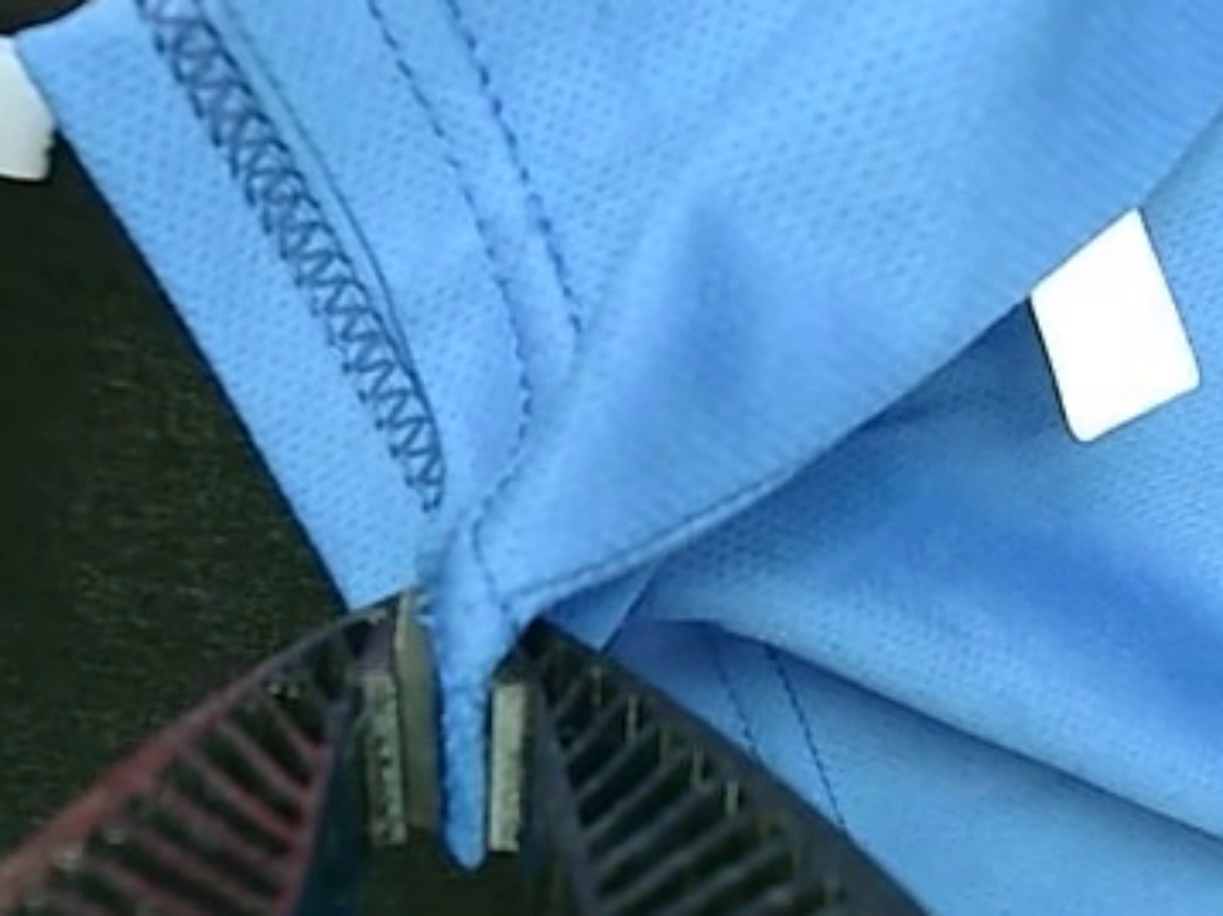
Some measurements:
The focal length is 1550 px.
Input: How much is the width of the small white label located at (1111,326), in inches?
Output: 0.5 inches
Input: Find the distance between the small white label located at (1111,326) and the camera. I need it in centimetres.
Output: 15.3 centimetres
